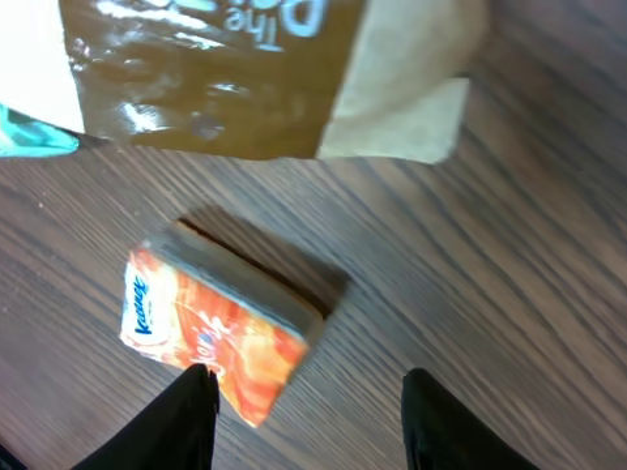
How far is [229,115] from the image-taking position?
11.2 centimetres

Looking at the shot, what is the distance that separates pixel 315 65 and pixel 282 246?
0.081m

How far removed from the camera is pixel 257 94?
10.5cm

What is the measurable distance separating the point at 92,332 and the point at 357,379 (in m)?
0.143

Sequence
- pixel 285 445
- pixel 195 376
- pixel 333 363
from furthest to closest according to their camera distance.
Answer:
pixel 285 445 → pixel 333 363 → pixel 195 376

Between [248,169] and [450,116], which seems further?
[248,169]

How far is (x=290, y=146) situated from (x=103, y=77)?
2.02 inches

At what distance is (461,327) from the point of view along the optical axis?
0.495ft

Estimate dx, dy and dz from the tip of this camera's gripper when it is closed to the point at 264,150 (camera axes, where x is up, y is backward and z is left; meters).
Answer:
(0.059, -0.029, 0.015)

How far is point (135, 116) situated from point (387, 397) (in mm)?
139

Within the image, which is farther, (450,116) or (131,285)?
(131,285)

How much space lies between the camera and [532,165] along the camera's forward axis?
125mm

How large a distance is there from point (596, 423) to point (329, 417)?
0.102 metres

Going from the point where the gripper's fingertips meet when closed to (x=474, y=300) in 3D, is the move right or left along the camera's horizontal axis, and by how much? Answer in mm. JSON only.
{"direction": "right", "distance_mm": 55}

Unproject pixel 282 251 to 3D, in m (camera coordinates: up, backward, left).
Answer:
(-0.006, -0.165, 0.012)

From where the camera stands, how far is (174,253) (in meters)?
0.157

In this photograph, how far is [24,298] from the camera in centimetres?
23.3

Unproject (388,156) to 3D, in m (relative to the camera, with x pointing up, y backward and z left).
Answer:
(0.026, -0.137, -0.024)

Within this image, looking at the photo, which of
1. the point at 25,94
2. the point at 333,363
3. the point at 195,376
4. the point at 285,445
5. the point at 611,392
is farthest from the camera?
the point at 285,445

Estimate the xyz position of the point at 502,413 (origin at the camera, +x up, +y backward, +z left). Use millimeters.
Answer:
(-67, -157, -71)

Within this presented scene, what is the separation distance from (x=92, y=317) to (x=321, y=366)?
125 mm

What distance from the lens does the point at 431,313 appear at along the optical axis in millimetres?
153

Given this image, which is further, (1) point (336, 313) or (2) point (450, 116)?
(1) point (336, 313)

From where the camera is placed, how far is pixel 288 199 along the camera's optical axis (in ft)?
0.513

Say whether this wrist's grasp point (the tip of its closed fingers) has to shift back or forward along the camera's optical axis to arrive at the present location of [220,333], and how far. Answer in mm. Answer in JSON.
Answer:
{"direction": "forward", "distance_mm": 56}

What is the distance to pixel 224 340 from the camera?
151mm

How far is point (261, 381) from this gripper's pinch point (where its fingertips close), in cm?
6.4
